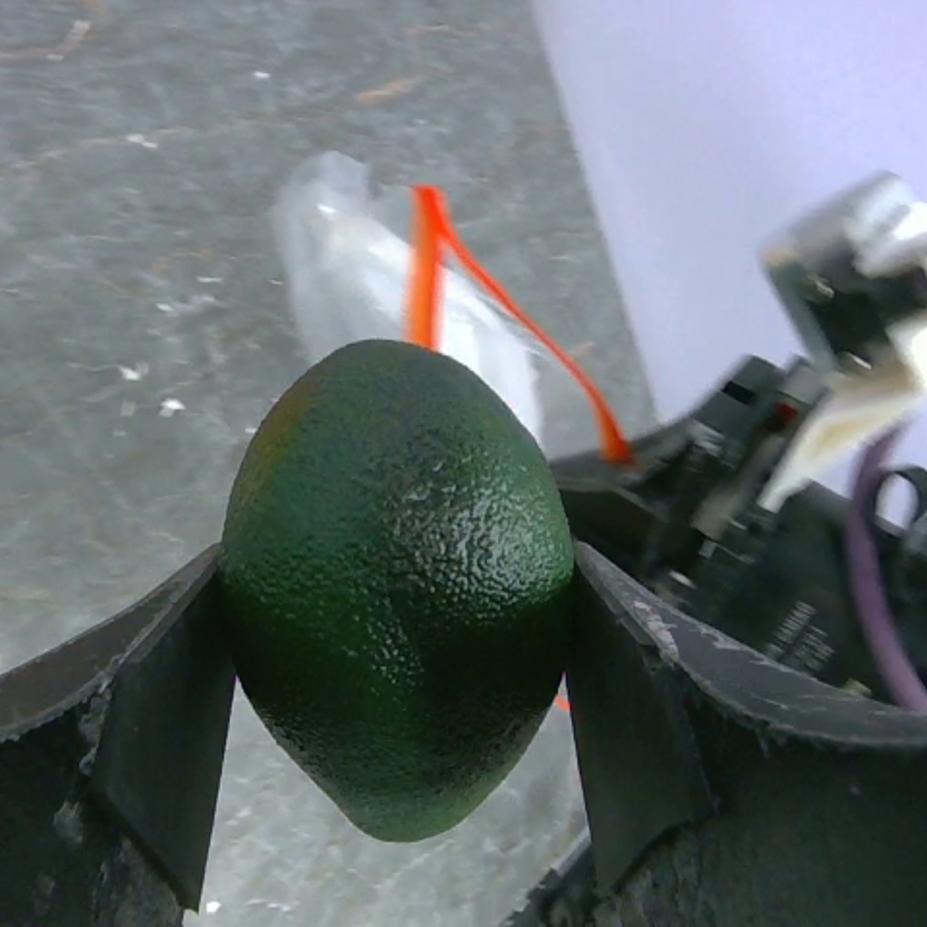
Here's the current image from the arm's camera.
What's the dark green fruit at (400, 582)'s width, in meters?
0.064 m
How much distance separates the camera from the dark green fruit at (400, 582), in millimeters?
104 mm
